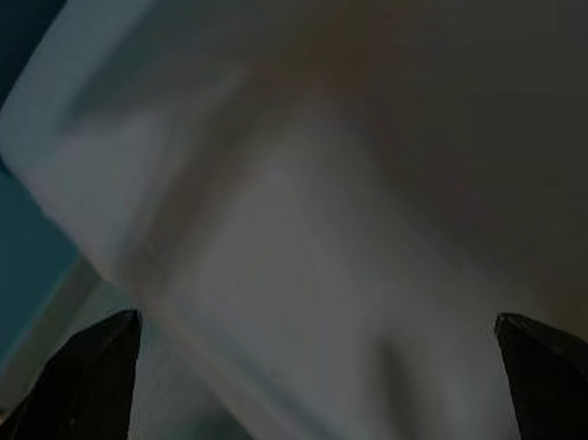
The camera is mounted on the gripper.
**How far is point (417, 427) from me, looking through this camera?**
18.0 centimetres.

**Along the viewing direction, how far away is point (141, 137)?**
33.3 centimetres.

**From this vantage point, how far off is point (123, 355)?**
9.6 centimetres.

**closer to camera: point (144, 169) or point (546, 358)?**
Point (546, 358).

**how far is point (296, 117) from point (141, 137) in real life**
10.4 centimetres.

**Give the depth of point (561, 407) relative to the camera.**
8.7 centimetres.

**Quick sanity check: point (296, 117) more than 40 centimetres out from the camera?**
No.

